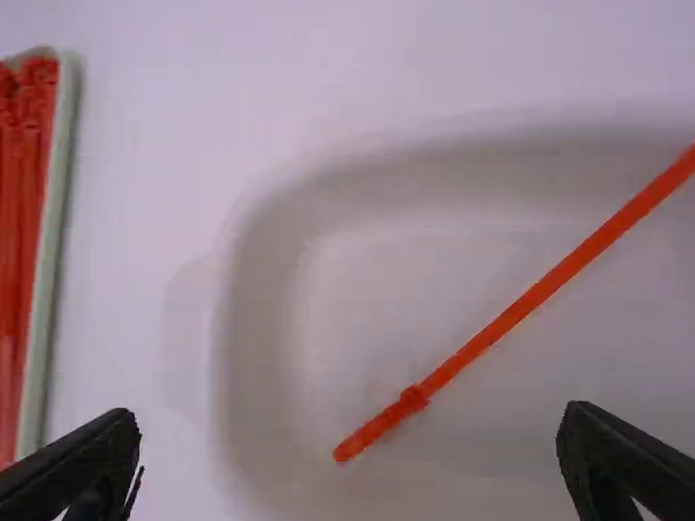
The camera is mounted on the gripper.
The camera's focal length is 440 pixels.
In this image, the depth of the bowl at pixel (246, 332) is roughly 8.3 inches.
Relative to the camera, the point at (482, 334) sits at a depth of 6.5 inches.
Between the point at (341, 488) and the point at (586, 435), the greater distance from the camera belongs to the point at (341, 488).
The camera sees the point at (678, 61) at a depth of 6.5 inches.
